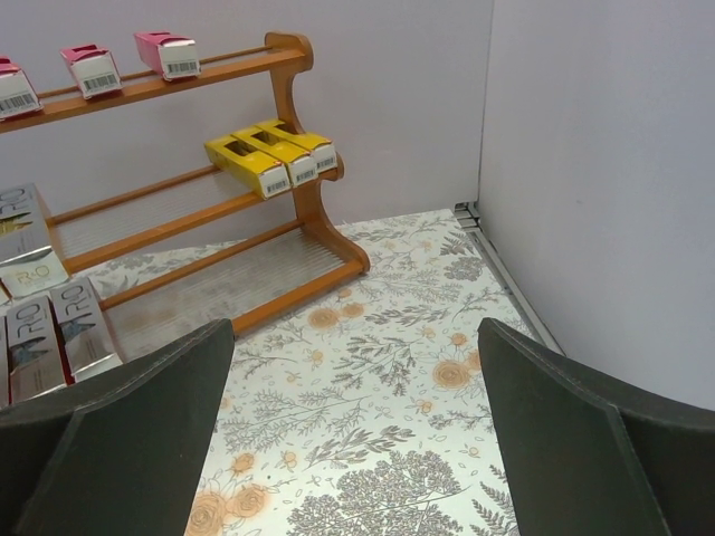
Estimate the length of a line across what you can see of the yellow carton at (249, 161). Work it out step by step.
True size ≈ 4.3 cm
Opposite edges: (238, 179), (257, 151)
Apparent size = √((257 − 238)² + (179 − 151)²) = 34 px
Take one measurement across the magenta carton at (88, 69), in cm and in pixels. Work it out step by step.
True size ≈ 3.7 cm
Opposite edges: (72, 75), (114, 61)
Apparent size = √((114 − 72)² + (75 − 61)²) = 44 px
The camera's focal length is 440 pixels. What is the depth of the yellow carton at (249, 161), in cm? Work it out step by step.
Distance from the camera = focal length × true size ÷ apparent size = 440 × 4.3 ÷ 34 = 55.6 cm
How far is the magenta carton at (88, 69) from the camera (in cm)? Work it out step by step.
Distance from the camera = focal length × true size ÷ apparent size = 440 × 3.7 ÷ 44 = 37.0 cm
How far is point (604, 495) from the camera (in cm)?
7.3
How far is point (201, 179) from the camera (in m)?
0.592
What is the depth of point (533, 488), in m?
0.103
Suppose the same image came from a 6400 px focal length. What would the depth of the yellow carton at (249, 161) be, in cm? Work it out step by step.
Distance from the camera = focal length × true size ÷ apparent size = 6400 × 4.3 ÷ 34 = 809.4 cm
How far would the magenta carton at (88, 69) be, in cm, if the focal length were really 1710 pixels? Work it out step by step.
Distance from the camera = focal length × true size ÷ apparent size = 1710 × 3.7 ÷ 44 = 143.8 cm
